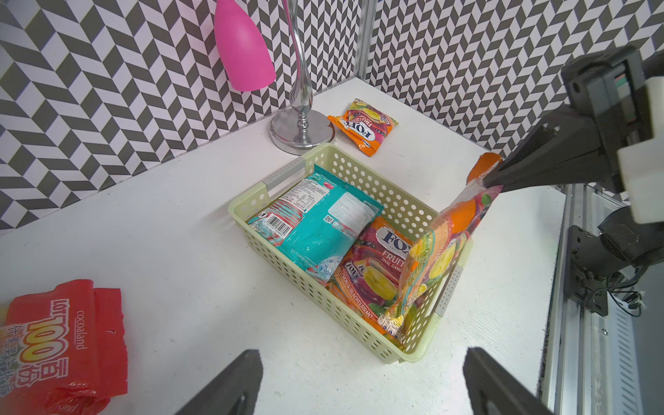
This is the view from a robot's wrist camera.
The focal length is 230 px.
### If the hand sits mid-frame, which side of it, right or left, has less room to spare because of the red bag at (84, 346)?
Left.

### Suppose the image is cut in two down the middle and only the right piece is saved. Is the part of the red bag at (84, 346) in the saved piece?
No.

